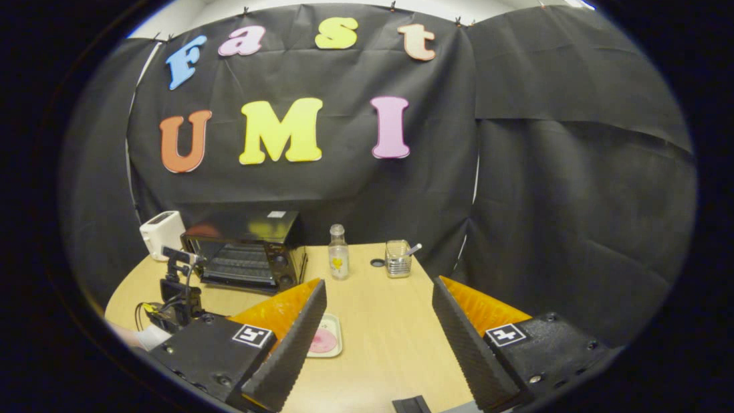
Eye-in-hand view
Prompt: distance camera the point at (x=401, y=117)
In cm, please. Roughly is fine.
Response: 83 centimeters

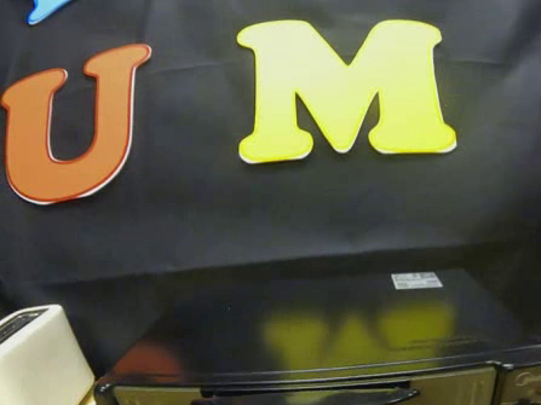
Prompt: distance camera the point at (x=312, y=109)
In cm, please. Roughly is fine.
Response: 58 centimeters

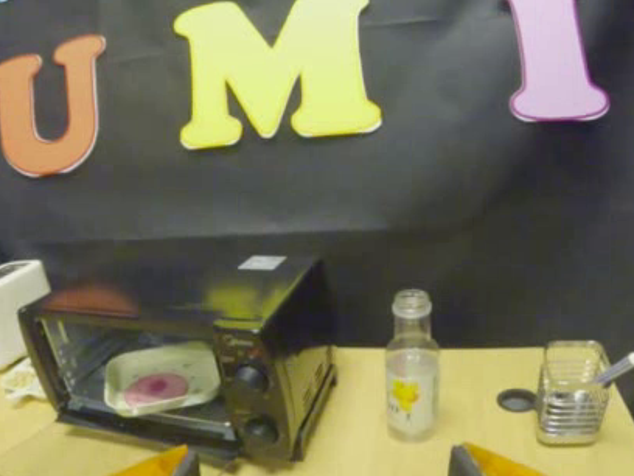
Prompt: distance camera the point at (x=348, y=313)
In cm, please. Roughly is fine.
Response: 84 centimeters

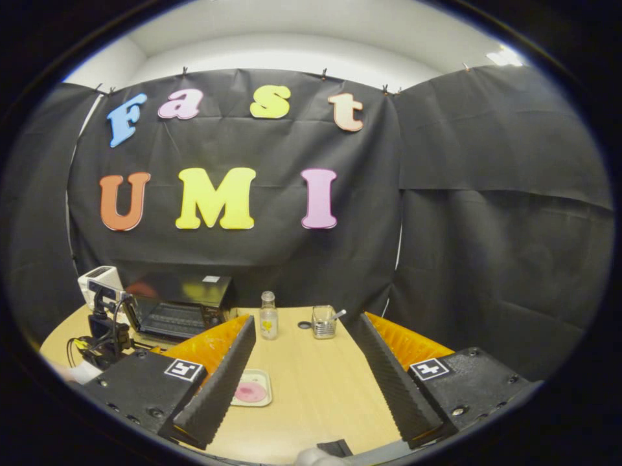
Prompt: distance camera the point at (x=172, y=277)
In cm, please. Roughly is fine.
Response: 59 centimeters

